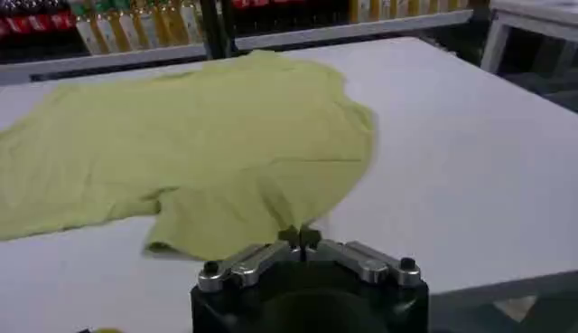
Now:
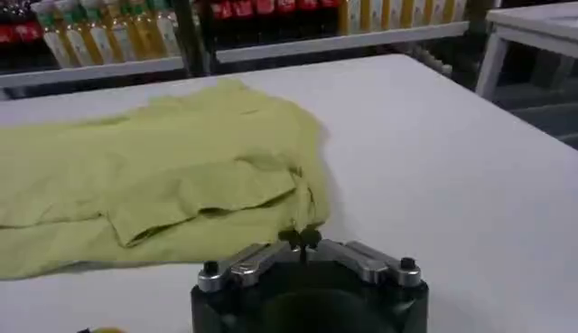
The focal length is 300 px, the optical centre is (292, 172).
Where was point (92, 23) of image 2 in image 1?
[120, 13]
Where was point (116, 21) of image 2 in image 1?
[142, 10]
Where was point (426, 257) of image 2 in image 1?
[438, 174]
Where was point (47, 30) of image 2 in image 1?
[79, 19]
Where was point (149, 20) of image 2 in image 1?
[173, 9]
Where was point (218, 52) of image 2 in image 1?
[236, 40]
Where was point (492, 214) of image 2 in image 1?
[487, 148]
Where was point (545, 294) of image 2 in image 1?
[522, 191]
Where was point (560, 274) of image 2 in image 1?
[533, 181]
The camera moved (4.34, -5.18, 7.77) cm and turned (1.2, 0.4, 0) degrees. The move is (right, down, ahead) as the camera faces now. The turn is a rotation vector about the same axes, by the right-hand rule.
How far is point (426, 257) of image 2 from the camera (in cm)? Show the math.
In image 1: (438, 174)
Lens distortion: small
Without the rotation = (438, 174) rotated by (-1.2, -0.4, 0) degrees = (435, 180)
Shift in y = 180 - 257 = -77 px
Pixels from centre = 180 - 172 = 8 px
Depth = (focal length × move down - pixels from centre × move ahead) / shift = (300 × (-5.18) - 8 × 7.77) / (-77) = (-1554 - 62.16) / (-77) = -1616.16 / (-77) = 21.0 cm
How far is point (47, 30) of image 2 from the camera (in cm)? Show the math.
In image 1: (79, 19)
Lens distortion: small
Without the rotation = (79, 19) rotated by (-1.2, -0.4, 0) degrees = (78, 26)
Shift in x = 78 - 47 = 31 px
Pixels from centre = 78 - 292 = -214 px
Depth = (focal length × move right - pixels from centre × move ahead) / shift = (300 × 4.34 - (-214) × 7.77) / 31 = (1302 - (-1662.78)) / 31 = 2964.78 / 31 = 95.6 cm
